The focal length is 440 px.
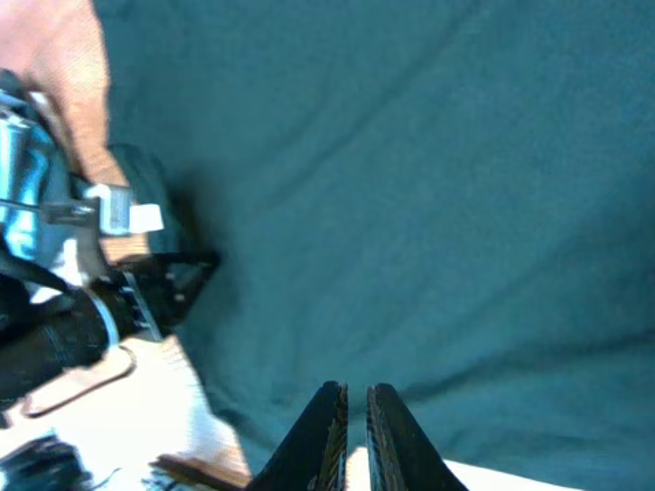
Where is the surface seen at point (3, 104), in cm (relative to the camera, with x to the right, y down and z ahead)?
(-37.0, -16.2, 52.6)

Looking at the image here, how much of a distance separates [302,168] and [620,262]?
232 mm

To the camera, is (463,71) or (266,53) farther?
(266,53)

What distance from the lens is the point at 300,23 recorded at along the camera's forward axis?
1.067 ft

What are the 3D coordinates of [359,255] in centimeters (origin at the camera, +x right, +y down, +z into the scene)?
(2.6, 0.8, 34.5)

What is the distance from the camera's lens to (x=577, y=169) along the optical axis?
237 mm

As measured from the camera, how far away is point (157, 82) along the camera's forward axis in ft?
1.456

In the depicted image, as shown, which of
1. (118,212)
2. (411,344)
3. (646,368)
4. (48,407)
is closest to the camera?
(646,368)

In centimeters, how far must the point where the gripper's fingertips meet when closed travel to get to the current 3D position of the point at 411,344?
25.2

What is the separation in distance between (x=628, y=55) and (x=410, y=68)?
123 millimetres

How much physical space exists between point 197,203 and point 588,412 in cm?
37.7

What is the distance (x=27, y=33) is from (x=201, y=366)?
0.472 metres

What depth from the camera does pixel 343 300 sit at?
14.44 inches

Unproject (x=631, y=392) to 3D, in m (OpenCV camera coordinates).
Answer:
(0.179, 0.086, 0.248)

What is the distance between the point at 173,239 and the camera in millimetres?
477

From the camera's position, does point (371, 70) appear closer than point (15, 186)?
Yes

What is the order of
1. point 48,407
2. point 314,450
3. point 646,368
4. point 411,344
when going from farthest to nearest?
point 48,407 → point 411,344 → point 646,368 → point 314,450

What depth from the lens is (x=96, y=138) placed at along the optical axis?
21.24 inches

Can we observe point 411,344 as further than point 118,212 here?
No

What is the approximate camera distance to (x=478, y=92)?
0.260 m

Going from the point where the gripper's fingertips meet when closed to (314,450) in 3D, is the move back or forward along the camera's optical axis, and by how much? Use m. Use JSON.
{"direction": "back", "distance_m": 0.031}

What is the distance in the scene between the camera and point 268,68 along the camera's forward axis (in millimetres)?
354

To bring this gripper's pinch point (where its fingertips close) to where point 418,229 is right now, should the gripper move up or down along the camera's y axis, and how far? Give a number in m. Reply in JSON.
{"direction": "up", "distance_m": 0.046}

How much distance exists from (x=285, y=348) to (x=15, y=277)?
8.69 inches

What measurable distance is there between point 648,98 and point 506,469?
25.9 centimetres

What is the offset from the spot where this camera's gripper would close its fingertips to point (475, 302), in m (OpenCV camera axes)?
(0.095, 0.004, 0.200)

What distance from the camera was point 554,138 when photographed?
241 millimetres
